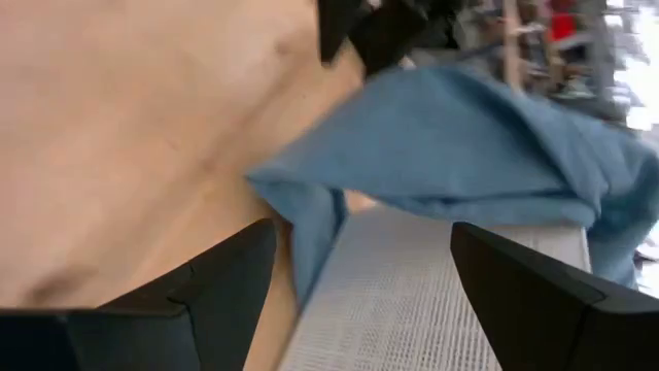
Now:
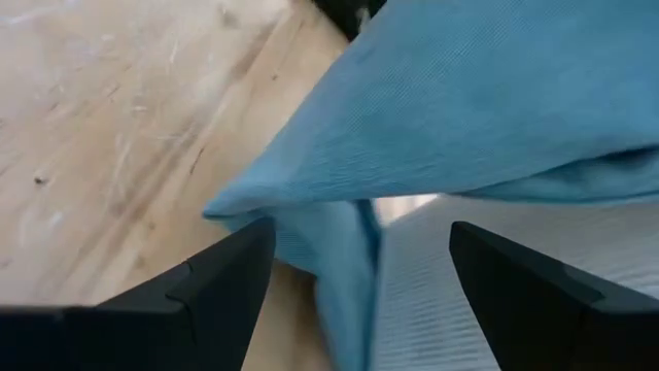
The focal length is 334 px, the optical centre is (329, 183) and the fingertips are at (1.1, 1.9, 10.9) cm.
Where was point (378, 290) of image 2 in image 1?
[333, 247]
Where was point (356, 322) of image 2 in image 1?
[313, 259]
